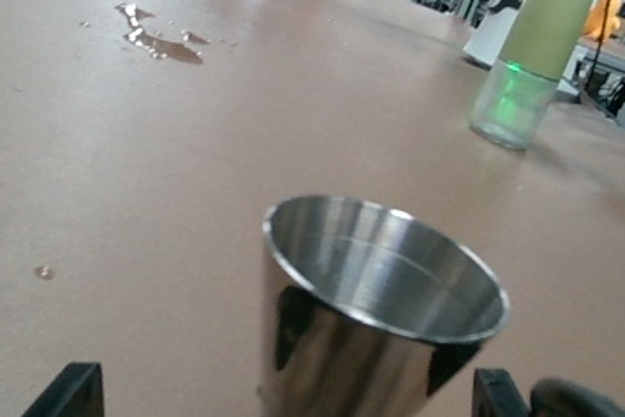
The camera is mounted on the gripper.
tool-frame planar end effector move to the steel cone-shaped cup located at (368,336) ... 16 mm right; 38 mm up
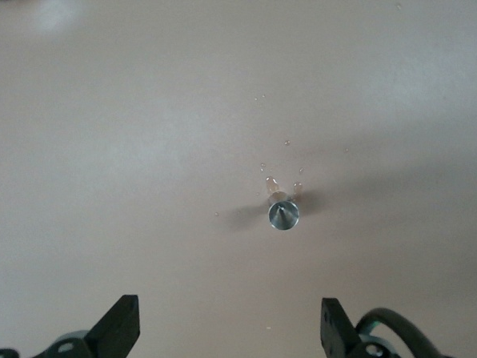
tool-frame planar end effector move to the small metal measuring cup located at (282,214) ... 62 mm right; 3 mm up
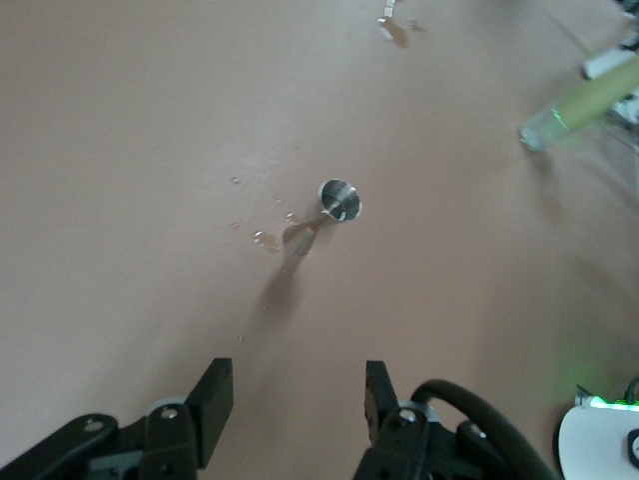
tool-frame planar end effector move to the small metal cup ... 28 mm right; 88 mm up
